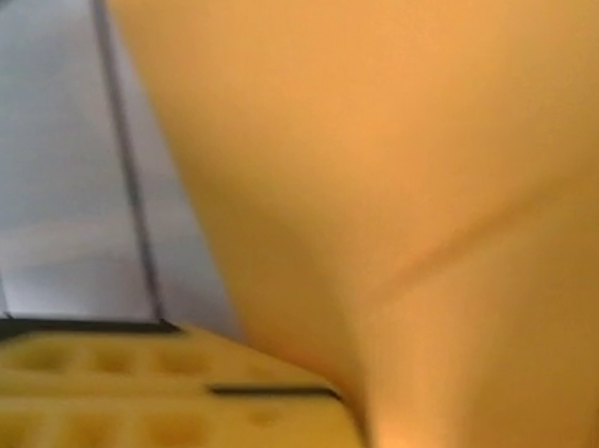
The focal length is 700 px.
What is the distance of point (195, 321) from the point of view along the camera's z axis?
152 millimetres

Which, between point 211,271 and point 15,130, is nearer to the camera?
point 211,271

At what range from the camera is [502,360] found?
94 millimetres

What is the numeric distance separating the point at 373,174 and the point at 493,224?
0.073 ft

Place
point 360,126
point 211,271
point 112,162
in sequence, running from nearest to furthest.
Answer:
point 360,126
point 211,271
point 112,162

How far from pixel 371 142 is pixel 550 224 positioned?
0.103 feet

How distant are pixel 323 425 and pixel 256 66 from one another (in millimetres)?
61

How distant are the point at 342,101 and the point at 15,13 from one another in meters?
0.12

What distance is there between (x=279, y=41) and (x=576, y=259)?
0.06 m

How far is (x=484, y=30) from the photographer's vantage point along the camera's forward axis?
0.09m

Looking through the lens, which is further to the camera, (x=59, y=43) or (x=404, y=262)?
(x=59, y=43)

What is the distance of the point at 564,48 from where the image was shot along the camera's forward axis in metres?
0.08

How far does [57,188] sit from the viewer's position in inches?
7.45

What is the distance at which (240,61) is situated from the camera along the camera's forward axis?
125mm

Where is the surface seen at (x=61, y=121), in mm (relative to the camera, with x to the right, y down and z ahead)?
(-58, -25, 181)

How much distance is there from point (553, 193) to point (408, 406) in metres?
0.04

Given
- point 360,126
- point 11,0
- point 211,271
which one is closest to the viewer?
point 360,126

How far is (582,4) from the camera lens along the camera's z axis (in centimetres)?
7.9

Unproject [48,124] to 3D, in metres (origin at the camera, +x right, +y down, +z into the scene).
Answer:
(-0.063, -0.024, 0.186)

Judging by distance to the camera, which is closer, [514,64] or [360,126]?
[514,64]

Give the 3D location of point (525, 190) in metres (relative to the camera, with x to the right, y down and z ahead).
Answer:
(0.029, -0.004, 0.088)

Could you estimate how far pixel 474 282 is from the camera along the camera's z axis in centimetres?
9.6

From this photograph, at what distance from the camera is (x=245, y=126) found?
0.419 ft
